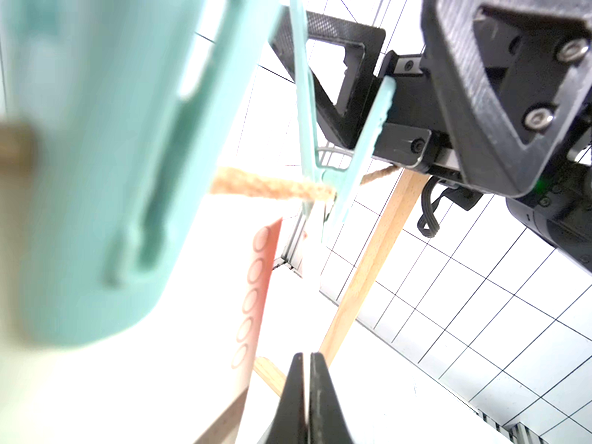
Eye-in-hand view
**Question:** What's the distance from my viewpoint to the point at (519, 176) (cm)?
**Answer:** 8.7 cm

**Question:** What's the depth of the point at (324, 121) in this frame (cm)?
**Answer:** 14.7 cm

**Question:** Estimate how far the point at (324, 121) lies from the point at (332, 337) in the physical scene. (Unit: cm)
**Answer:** 30.3 cm

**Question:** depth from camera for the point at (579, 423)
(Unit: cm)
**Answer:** 50.1 cm

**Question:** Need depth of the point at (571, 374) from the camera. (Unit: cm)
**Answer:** 49.3 cm

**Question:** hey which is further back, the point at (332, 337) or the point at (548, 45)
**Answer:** the point at (332, 337)

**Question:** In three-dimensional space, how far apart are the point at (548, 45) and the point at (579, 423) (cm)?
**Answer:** 80.1 cm

